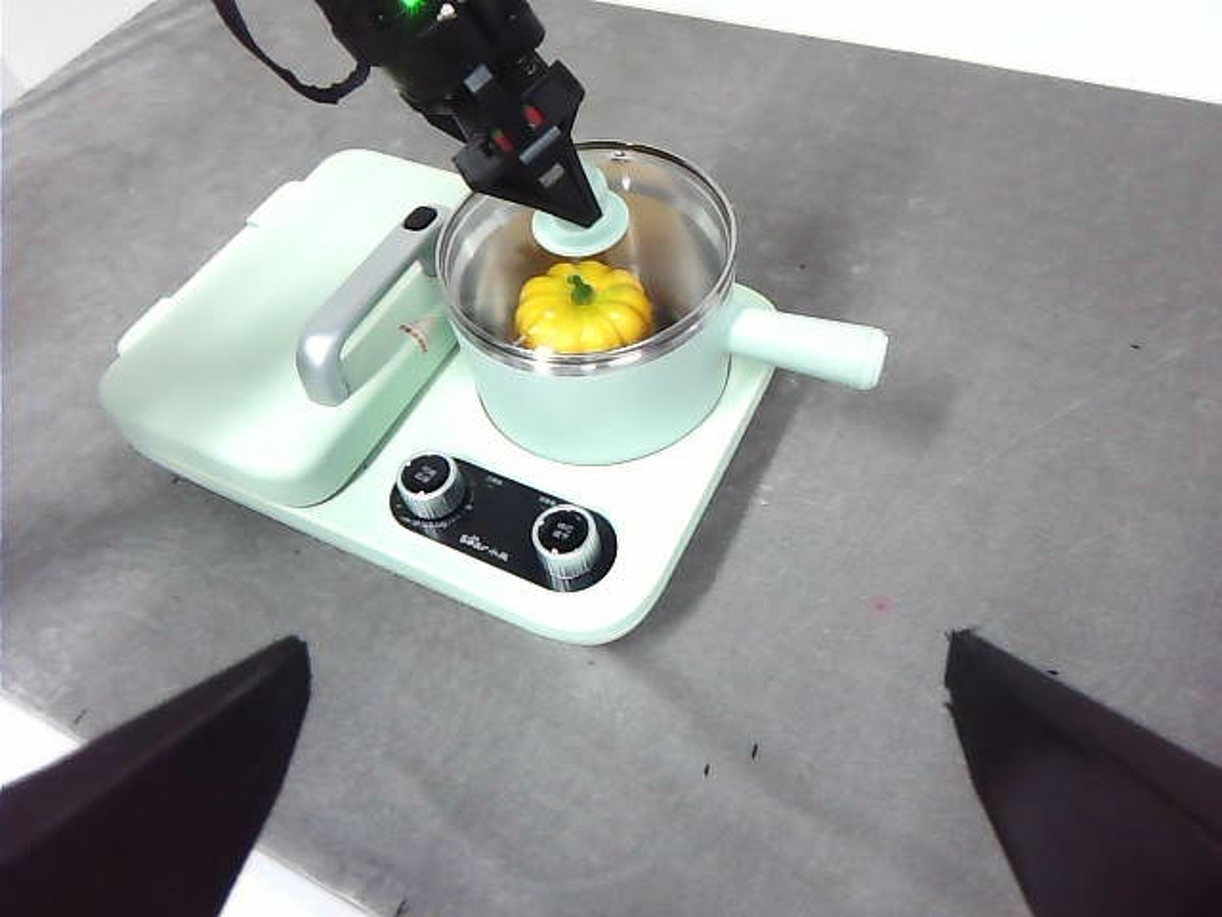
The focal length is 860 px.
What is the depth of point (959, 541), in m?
0.494
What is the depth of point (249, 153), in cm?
75.9
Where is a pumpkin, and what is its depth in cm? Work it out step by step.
Pixel: (583, 310)
Opposite edges: (516, 306), (652, 306)
Apparent size = 652 - 516 = 136 px
Physical size ~ 7.8 cm
Distance = focal length * physical size / apparent size = 860 * 7.8 / 136 = 49.3 cm
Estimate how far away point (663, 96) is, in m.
0.758
